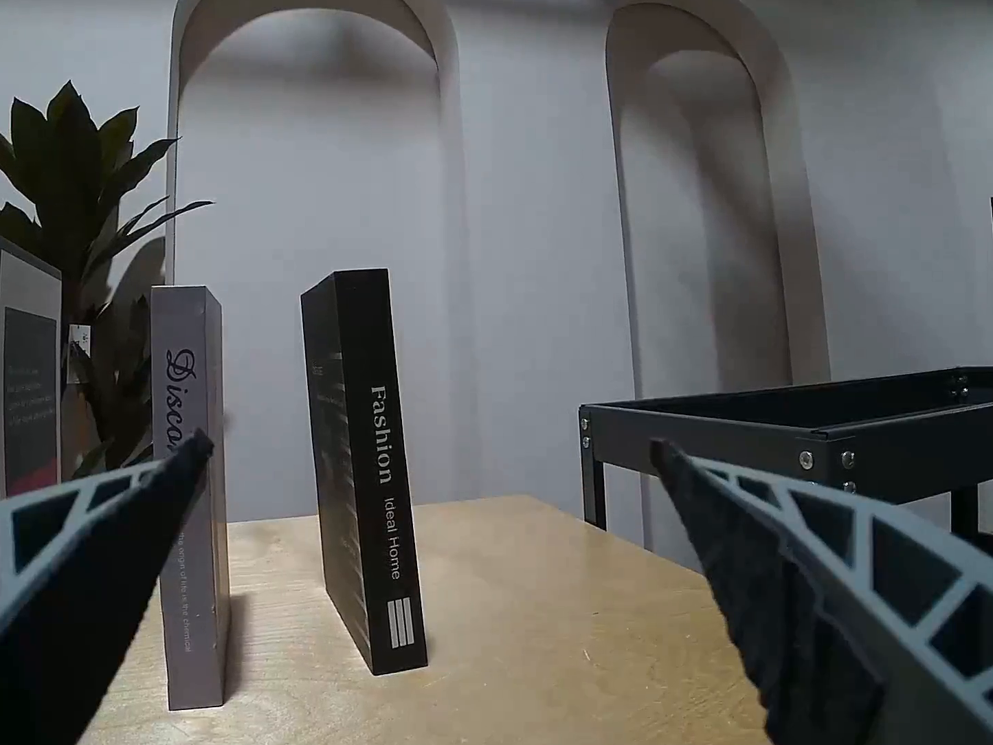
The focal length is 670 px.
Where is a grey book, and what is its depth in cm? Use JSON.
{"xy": [181, 312], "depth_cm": 37.2}
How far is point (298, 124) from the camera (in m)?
1.958
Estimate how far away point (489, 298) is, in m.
1.850
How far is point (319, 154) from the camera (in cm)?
196.2
